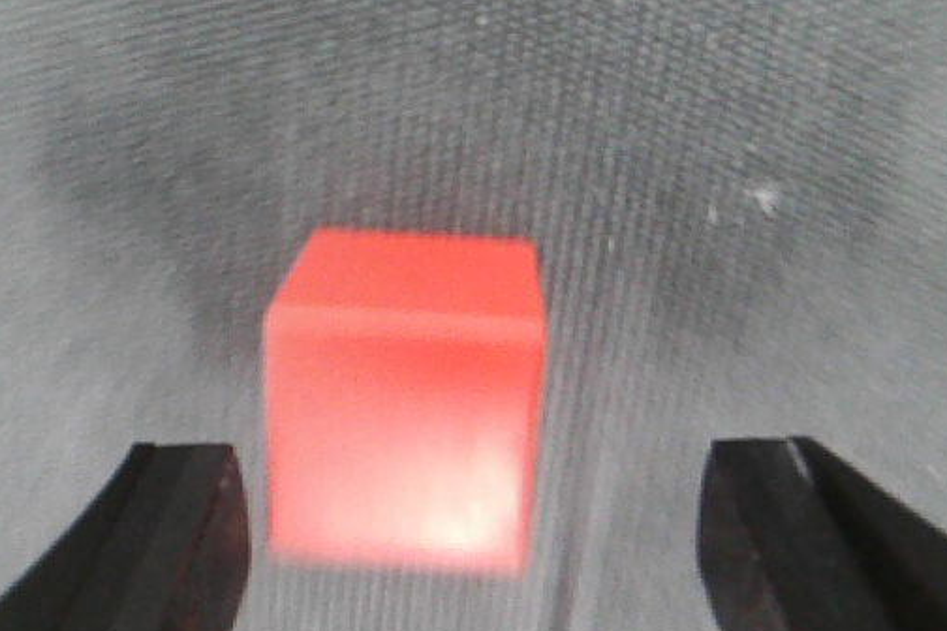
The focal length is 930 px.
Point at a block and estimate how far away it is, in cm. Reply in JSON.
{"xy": [403, 404], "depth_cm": 10.5}
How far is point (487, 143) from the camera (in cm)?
12.8
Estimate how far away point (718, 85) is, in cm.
12.5
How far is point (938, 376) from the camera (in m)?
0.138
